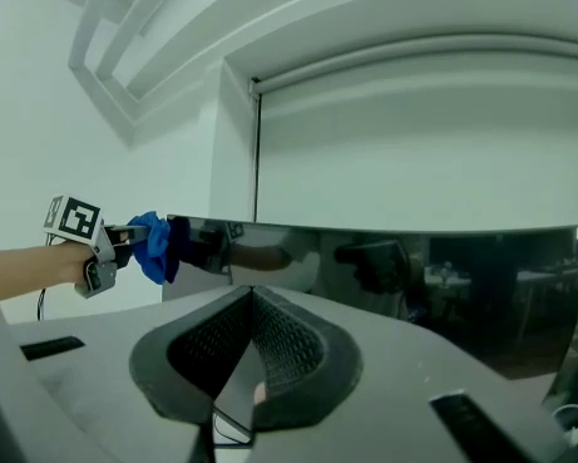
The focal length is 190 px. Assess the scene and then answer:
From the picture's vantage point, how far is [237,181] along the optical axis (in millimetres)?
631

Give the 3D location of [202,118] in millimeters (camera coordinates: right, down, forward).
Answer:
(-288, -382, 525)

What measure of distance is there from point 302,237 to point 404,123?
52.5 centimetres

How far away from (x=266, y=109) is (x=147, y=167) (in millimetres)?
666

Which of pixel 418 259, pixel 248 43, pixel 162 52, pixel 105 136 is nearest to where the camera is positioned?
pixel 418 259

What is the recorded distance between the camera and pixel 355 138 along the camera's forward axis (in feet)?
1.765

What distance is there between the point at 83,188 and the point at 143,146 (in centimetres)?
41.8

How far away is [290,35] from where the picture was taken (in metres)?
0.416

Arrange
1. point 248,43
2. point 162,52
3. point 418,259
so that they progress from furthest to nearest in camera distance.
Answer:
1. point 162,52
2. point 248,43
3. point 418,259

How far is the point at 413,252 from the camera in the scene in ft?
0.540

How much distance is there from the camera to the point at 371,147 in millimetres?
522

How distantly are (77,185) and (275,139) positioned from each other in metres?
1.055

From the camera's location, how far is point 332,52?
49.0 cm

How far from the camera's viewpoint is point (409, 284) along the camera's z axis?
166 mm

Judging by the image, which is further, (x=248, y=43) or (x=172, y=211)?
(x=172, y=211)

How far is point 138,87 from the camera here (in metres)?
0.711

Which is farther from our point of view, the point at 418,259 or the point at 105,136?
the point at 105,136

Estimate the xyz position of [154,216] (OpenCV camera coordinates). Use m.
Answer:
(-0.257, -0.021, 0.310)

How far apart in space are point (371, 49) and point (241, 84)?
1.629 feet

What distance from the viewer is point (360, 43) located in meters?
0.443

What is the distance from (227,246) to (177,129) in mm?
694

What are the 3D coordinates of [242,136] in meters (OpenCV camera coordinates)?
(-0.166, -0.353, 0.629)

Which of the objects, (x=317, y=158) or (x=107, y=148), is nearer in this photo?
(x=317, y=158)
